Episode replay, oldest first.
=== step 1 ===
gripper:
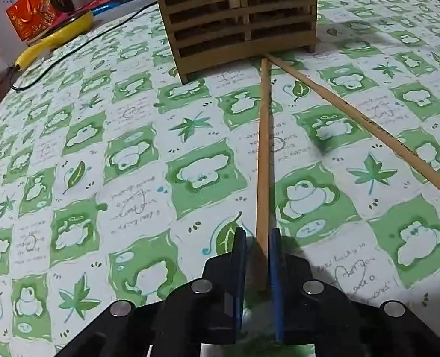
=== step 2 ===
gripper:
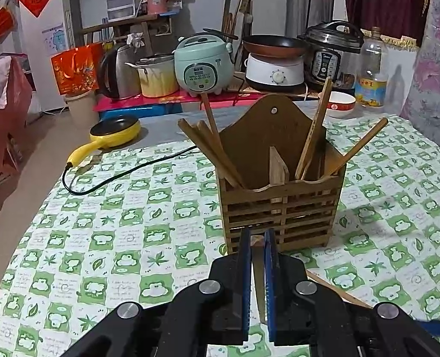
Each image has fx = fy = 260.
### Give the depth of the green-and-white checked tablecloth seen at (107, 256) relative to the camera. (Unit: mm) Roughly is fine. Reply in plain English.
Looking through the camera, the green-and-white checked tablecloth seen at (107, 256) is about 351 mm away.

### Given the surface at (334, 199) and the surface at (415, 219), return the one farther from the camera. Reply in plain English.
Between the surface at (334, 199) and the surface at (415, 219), the one lying at greater depth is the surface at (415, 219).

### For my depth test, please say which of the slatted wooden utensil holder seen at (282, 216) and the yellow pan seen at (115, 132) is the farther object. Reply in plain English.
Looking at the slatted wooden utensil holder seen at (282, 216) and the yellow pan seen at (115, 132), the one further back is the yellow pan.

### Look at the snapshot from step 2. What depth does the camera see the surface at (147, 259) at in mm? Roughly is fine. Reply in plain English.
The z-distance from the camera to the surface at (147, 259) is 344 mm.

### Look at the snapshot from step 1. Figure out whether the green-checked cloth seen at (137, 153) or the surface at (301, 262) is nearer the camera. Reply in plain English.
Between the surface at (301, 262) and the green-checked cloth seen at (137, 153), the one that comes first in depth is the surface at (301, 262).

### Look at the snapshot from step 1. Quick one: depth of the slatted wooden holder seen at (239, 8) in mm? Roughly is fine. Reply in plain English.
The slatted wooden holder seen at (239, 8) is at a depth of 188 mm.

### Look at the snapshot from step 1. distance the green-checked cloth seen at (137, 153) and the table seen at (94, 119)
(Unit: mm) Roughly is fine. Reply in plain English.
Measured in 3D, the distance from the green-checked cloth seen at (137, 153) to the table seen at (94, 119) is 79 mm.

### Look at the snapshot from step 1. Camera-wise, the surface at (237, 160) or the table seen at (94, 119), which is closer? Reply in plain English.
Between the surface at (237, 160) and the table seen at (94, 119), the lens is nearest to the surface at (237, 160).

